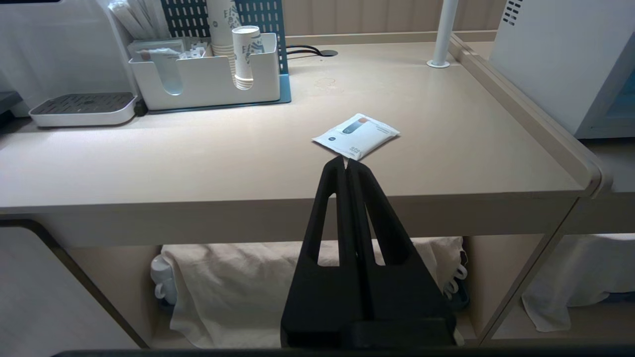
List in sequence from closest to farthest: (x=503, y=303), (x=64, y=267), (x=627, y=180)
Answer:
(x=627, y=180) < (x=64, y=267) < (x=503, y=303)

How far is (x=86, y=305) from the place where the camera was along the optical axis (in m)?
0.638

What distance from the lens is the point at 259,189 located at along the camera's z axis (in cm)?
47.2

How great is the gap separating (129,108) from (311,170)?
413 millimetres

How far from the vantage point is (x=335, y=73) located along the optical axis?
2.641 feet

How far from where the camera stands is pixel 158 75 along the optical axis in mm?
624

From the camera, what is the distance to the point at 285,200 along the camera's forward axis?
45.6 cm

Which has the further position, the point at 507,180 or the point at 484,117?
the point at 484,117

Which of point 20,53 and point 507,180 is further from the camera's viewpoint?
point 20,53

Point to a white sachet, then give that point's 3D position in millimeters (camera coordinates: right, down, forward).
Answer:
[356,135], at (70, -83, 567)

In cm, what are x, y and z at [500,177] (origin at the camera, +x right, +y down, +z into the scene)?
(27.3, -0.8, 47.5)

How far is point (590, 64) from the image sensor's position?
0.479 meters

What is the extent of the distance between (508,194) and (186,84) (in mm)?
599

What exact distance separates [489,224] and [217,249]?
591 millimetres

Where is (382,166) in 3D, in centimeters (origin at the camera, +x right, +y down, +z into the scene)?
(10.3, -2.6, 50.6)

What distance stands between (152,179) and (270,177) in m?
0.186

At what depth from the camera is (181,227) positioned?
0.495m

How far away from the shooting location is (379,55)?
2.912ft
